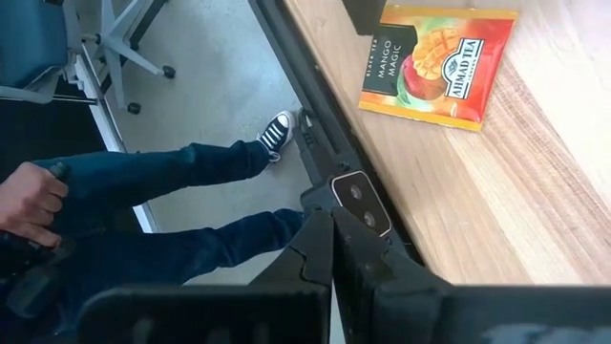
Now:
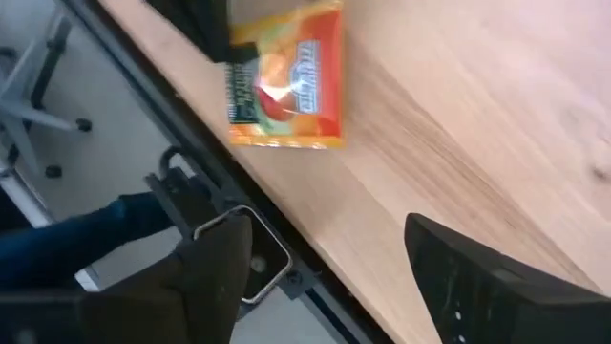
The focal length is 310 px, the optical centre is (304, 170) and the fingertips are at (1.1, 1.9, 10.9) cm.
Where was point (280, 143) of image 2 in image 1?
[409, 119]
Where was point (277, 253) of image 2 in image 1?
[381, 217]
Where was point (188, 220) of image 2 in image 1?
[320, 171]
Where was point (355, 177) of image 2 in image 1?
[468, 168]
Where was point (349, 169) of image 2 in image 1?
[465, 159]
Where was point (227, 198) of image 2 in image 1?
[343, 162]
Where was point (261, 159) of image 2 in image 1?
[381, 132]
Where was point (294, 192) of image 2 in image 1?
[403, 170]
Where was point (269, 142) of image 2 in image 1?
[399, 117]
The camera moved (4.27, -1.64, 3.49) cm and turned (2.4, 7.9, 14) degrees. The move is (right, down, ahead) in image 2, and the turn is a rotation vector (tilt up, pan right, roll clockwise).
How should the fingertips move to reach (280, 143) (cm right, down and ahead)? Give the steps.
Same point in image 1: (409, 119)
Lens distortion: small
Corrected for the turn = (409, 119) rotated by (-2.4, -7.9, -14) degrees = (350, 116)
Disparity in x = 350 − 280 = 70 px
Pixels from centre = 350 − 304 = 46 px
Depth = (focal length × move right − pixels from centre × move ahead) ÷ disparity = (310 × 4.27 − 46 × 3.49) ÷ 70 = (1323.7 − 160.54) ÷ 70 = 1163.16 ÷ 70 = 16.6 cm
Right of the camera = (x − centre x) × depth ÷ focal length = (280 − 304) × 16.6 ÷ 310 = -1.3 cm
Down from the camera = (y − centre y) × depth ÷ focal length = (143 − 170) × 16.6 ÷ 310 = -1.4 cm
From the fingertips = (right, down, depth) − fingertips = (-1.3, -1.4, 16.6) − (1.1, 1.9, 10.9) = (-2.4, -3.3, 5.7) cm
Between the fingers? no
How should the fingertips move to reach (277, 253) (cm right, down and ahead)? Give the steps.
Same point in image 1: (381, 217)
Lens distortion: small
Corrected for the turn = (381, 217) rotated by (-2.4, -7.9, -14) degrees = (348, 214)
Disparity in x = 348 − 277 = 71 px
Pixels from centre = 348 − 304 = 44 px
Depth = (focal length × move right − pixels from centre × move ahead) ÷ disparity = (310 × 4.27 − 44 × 3.49) ÷ 71 = (1323.7 − 153.56) ÷ 71 = 1170.14 ÷ 71 = 16.5 cm
Right of the camera = (x − centre x) × depth ÷ focal length = (277 − 304) × 16.5 ÷ 310 = -1.4 cm
Down from the camera = (y − centre y) × depth ÷ focal length = (253 − 170) × 16.5 ÷ 310 = 4.4 cm
From the fingertips = (right, down, depth) − fingertips = (-1.4, 4.4, 16.5) − (1.1, 1.9, 10.9) = (-2.5, 2.5, 5.6) cm
Between the fingers? no
